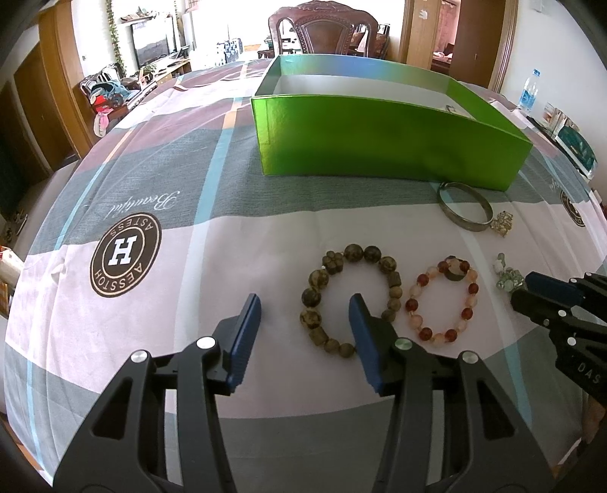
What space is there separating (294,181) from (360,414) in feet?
0.568

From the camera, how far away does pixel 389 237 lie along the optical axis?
15.6 cm

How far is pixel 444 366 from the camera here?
0.216ft

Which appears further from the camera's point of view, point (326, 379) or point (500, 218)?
point (500, 218)

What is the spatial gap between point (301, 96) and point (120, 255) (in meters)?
0.183

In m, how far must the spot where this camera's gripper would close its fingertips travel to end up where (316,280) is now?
0.014

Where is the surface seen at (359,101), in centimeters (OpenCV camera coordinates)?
(3.7, -9.4, 13.4)

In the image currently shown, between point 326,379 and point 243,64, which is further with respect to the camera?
point 243,64

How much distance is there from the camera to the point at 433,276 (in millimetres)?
137

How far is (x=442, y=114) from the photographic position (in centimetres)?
13.4

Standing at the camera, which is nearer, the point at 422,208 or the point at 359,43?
the point at 422,208

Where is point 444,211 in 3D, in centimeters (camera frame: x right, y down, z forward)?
(11.9, -2.5, 17.1)

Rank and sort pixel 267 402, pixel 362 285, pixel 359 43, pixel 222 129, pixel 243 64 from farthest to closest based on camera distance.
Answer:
pixel 359 43
pixel 243 64
pixel 222 129
pixel 362 285
pixel 267 402

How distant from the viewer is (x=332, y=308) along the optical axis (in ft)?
0.418

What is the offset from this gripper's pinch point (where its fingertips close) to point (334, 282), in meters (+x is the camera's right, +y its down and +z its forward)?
(0.018, -0.010, 0.006)

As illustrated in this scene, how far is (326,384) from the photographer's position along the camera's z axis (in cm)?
10.2

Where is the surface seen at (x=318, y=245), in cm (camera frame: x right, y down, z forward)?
(1.0, 0.3, 15.3)

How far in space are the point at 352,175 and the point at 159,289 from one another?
0.570ft

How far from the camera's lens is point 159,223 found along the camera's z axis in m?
0.165

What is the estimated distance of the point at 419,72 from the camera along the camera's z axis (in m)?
0.255

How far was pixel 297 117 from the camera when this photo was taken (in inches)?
5.77

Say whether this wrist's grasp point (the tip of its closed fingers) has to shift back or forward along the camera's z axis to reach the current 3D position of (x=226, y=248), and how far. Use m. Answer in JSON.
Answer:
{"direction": "forward", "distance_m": 0.020}

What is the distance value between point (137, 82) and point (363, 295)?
137.00 inches

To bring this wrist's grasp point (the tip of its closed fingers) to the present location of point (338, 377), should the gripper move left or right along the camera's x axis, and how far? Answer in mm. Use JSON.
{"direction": "right", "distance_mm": 18}

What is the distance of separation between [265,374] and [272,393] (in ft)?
0.037

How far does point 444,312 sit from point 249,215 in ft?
0.491

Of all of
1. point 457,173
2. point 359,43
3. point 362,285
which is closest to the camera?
point 362,285
